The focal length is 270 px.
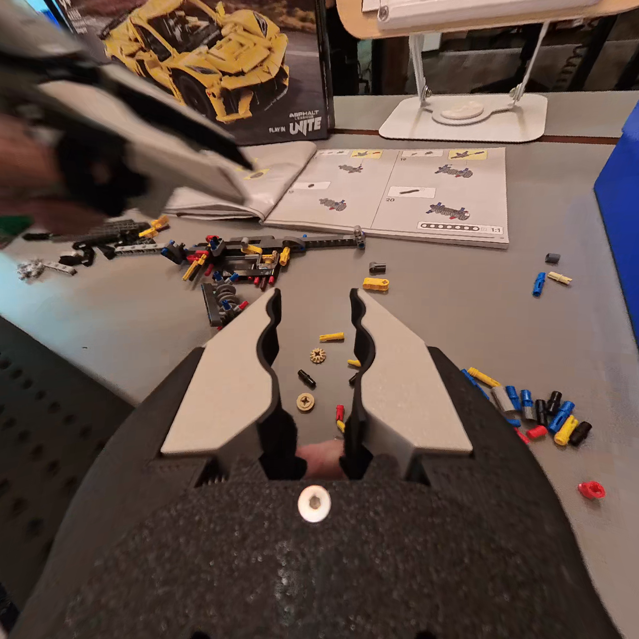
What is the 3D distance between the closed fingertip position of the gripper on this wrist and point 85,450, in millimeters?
188

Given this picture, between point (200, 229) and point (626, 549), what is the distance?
44.4 cm

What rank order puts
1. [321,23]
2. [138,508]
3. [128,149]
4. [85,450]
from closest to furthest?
[138,508]
[128,149]
[85,450]
[321,23]

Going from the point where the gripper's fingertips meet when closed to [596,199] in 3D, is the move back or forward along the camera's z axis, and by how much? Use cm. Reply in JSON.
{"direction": "forward", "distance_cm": 11.9}

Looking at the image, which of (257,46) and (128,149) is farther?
(257,46)

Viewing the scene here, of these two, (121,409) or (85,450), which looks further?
(121,409)

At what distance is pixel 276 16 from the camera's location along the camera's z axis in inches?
13.84

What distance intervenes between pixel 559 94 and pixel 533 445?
566mm

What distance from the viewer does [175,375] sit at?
3.23 inches

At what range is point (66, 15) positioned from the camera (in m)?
0.40

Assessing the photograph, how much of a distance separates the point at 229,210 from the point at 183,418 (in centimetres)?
33.2

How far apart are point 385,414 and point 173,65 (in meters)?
0.59

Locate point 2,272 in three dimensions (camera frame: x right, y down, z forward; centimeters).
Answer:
(-42.9, -6.3, 36.3)

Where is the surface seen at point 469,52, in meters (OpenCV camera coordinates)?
(1.494, -2.667, 2.677)

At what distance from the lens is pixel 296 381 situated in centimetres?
20.7

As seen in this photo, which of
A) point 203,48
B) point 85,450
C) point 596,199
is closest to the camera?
point 85,450

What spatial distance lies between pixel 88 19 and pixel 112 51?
3.8 cm

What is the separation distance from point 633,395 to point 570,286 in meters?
0.09

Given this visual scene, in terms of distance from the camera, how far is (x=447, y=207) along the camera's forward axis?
0.974 ft

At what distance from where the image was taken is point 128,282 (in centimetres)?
31.1

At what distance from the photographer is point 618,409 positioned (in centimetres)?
16.4

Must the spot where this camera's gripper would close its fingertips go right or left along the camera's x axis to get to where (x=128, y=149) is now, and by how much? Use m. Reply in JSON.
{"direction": "left", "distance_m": 0.099}

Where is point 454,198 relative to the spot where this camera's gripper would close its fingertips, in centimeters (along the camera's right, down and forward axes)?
(15.4, -12.2, 15.2)

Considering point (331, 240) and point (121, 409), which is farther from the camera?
point (331, 240)

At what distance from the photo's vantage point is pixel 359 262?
272mm

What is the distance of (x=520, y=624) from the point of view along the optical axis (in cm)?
3.7

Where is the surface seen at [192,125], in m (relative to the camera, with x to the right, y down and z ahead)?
(-0.089, -0.136, 0.187)
